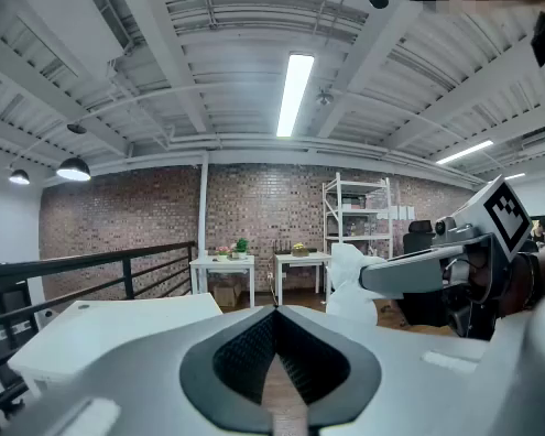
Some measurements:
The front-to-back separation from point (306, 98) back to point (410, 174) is 1.15 metres.
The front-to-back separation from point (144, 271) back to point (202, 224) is 1.25 metres.
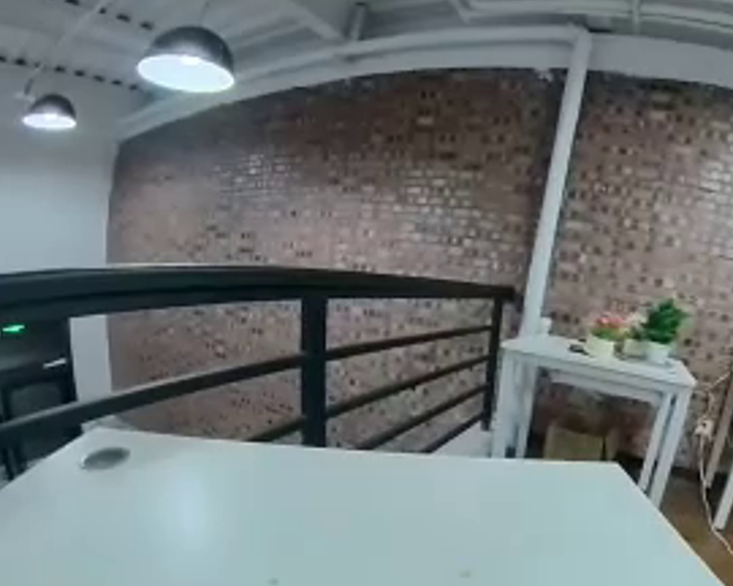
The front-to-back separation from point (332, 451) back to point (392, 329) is 2.42 metres.
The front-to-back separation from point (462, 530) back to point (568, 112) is 1.80 metres.
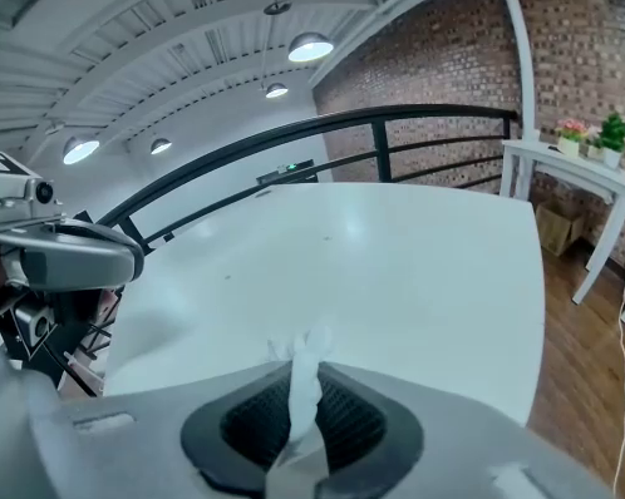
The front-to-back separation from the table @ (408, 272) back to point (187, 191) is 4.62 metres.
